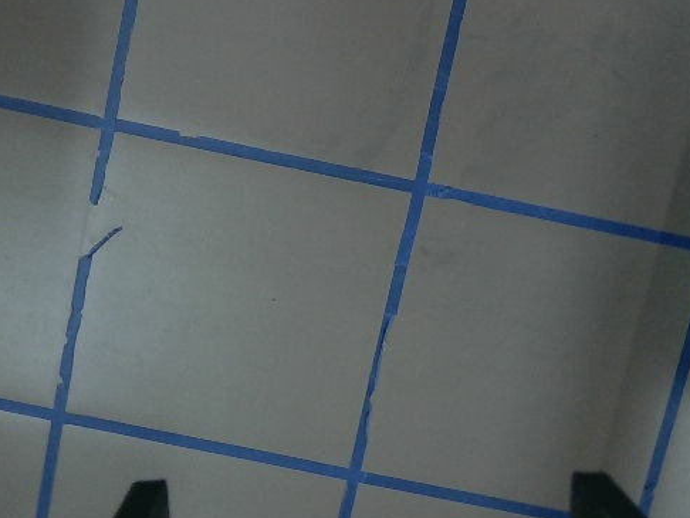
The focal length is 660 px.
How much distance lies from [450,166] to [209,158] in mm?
188

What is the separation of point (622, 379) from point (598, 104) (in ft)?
0.722

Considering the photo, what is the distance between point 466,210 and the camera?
0.518 metres

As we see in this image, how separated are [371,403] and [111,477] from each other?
0.224m

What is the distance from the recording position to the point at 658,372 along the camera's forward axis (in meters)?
0.538

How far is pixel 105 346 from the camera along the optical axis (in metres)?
0.525

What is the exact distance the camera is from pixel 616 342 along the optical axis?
0.534 metres

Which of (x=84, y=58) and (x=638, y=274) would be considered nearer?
(x=84, y=58)

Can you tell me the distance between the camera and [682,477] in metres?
0.550

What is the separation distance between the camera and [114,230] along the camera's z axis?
1.682 feet

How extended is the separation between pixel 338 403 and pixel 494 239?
0.597 feet

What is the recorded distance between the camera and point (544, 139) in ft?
1.679

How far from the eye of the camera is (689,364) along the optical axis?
53.8 centimetres

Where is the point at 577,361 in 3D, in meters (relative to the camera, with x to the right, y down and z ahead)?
(0.186, 0.082, 0.535)

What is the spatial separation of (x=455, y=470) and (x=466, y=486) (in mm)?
17

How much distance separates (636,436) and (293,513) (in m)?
0.288

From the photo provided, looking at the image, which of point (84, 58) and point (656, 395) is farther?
point (656, 395)

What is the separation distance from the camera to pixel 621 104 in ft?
1.672

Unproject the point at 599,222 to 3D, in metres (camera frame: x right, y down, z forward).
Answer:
(0.200, -0.029, 0.521)

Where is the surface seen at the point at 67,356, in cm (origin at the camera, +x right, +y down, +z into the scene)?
(-22.5, 7.9, 52.5)
